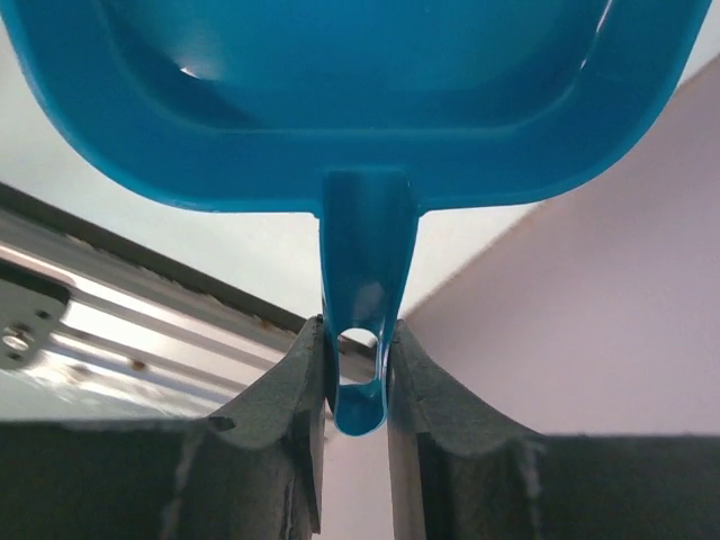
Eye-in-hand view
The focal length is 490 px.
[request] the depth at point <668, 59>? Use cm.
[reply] 9.3
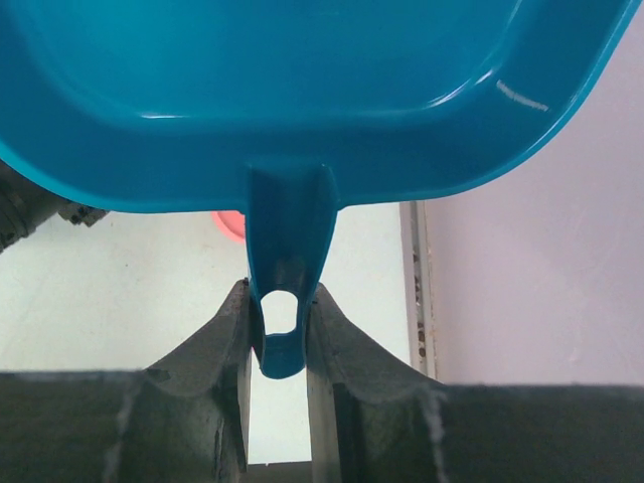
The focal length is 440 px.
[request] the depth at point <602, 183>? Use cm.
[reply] 28.0
